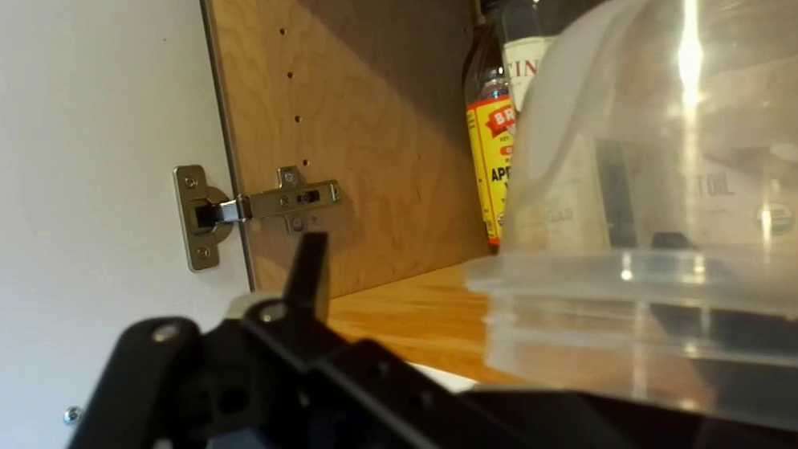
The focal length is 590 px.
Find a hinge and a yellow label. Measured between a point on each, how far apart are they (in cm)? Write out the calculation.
Hinge: at (209, 212), depth ≈ 37.3 cm
Yellow label: at (490, 112), depth ≈ 35.9 cm
Difference across the image ≈ 18.6 cm
Depth difference = 37.3 − 35.9 = 1.4 cm
Total distance = √(difference across the image² + depth difference²) = √(18.6² + 1.4²) = 18.7 cm
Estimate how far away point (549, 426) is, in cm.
8.7
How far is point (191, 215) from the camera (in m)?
0.363
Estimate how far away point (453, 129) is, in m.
0.498
